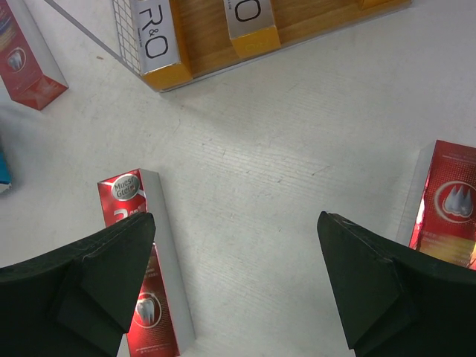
Relative to the jaws, the side-to-side position of the smaller red carton near x=33, y=79 is 252 millimeters to the left.
Seen from the wrist camera, the wooden board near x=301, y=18 is offset from the fingertips by 74 millimeters to the right.
In this image, the depth of the smaller red carton near x=33, y=79 is roughly 364 millimeters.
In the pointing direction, the distance still to close between the jaws and the wooden board is 257 millimeters.
